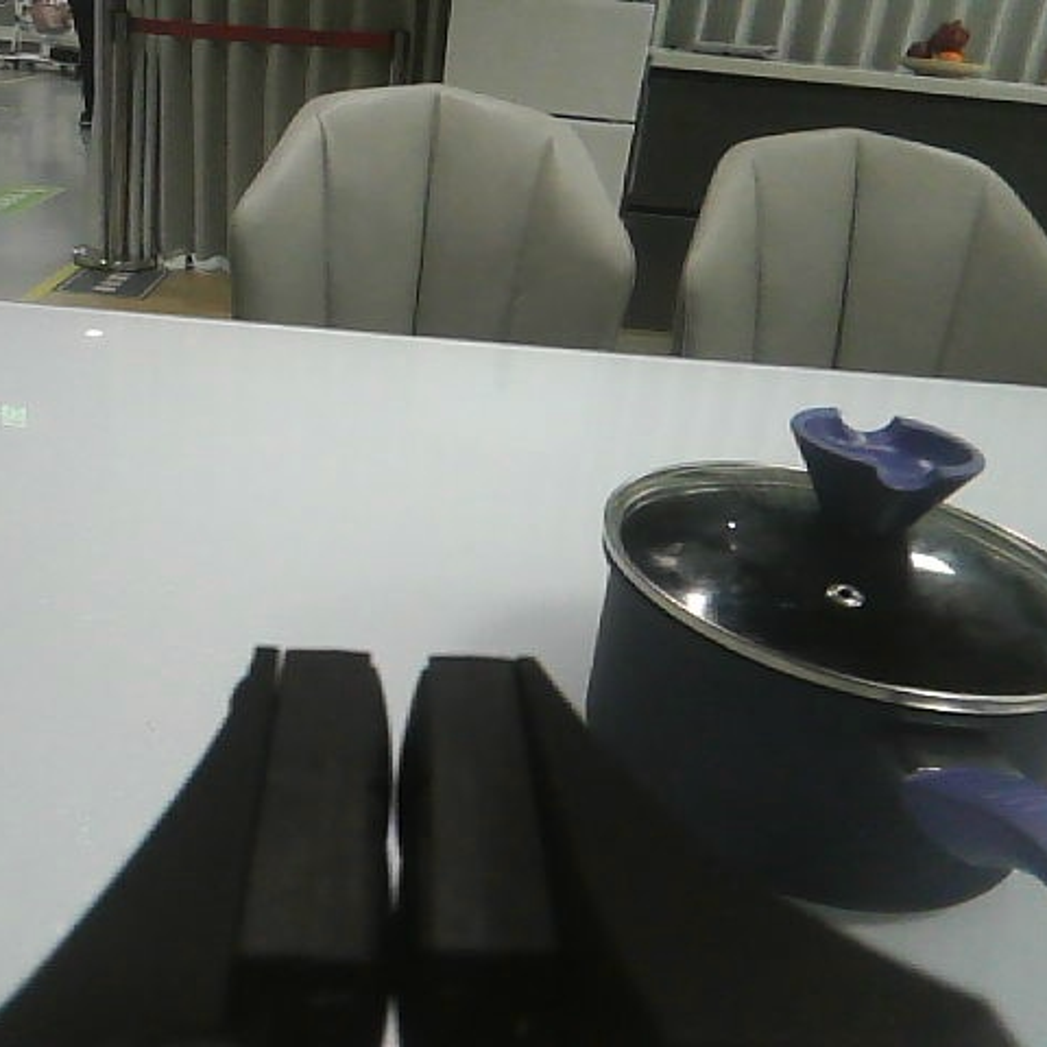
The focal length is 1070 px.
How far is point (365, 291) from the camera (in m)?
1.342
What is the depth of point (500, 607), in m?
0.507
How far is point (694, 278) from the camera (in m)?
1.243
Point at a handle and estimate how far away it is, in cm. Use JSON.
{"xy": [882, 478], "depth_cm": 34.5}
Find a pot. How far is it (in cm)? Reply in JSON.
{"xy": [849, 675], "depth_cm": 31.0}
